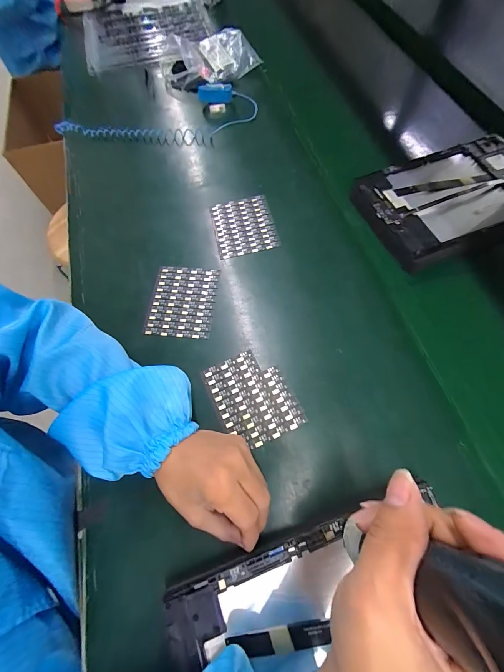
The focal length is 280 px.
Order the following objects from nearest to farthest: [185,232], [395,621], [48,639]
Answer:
[395,621] < [48,639] < [185,232]

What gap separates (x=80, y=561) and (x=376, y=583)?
10.91 inches

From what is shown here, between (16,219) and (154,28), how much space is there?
0.686 metres

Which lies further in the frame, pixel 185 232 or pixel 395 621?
pixel 185 232

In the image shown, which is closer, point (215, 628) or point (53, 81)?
point (215, 628)

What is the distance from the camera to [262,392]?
31.0cm

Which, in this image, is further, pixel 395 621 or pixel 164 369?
pixel 164 369

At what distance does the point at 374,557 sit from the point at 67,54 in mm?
1138

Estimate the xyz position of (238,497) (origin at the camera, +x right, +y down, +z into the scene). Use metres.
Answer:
(-0.010, 0.125, 0.221)

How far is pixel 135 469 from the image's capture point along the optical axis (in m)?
0.248

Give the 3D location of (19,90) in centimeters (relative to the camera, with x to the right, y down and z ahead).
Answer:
(-73.4, -77.5, 89.6)

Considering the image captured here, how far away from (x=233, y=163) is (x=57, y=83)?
774 millimetres

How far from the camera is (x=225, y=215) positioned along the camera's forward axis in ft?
1.332

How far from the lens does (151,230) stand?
16.46 inches

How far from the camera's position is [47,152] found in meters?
0.761

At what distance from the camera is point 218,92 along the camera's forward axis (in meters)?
0.476

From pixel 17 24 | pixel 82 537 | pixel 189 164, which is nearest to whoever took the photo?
pixel 82 537

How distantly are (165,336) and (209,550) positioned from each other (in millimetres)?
226

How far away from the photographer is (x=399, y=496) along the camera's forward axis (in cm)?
13.6

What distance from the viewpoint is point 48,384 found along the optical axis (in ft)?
0.872

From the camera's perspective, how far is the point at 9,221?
2.992ft

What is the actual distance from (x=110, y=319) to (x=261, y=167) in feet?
1.040

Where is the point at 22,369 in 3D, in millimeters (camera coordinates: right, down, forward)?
(-227, 33, 281)
